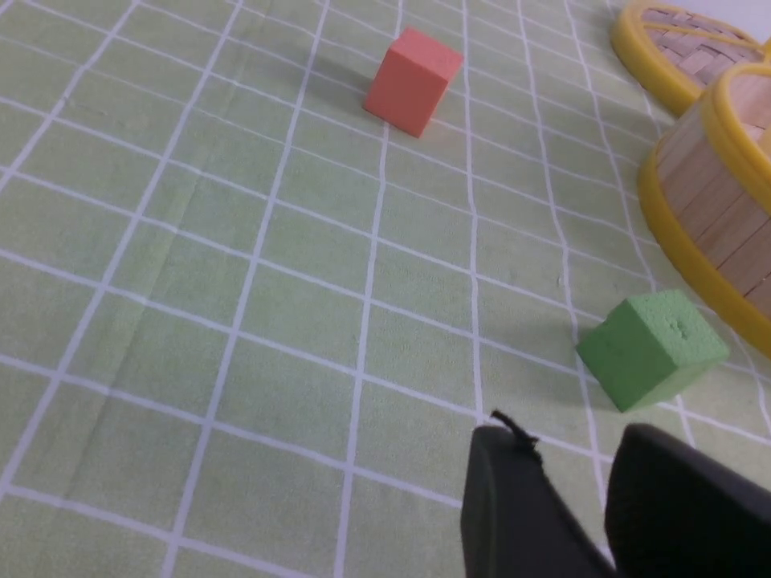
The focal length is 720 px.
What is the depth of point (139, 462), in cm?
20.9
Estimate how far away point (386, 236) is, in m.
0.320
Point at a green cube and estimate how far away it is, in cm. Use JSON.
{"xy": [651, 349], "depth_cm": 28.0}
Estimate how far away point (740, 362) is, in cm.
34.8
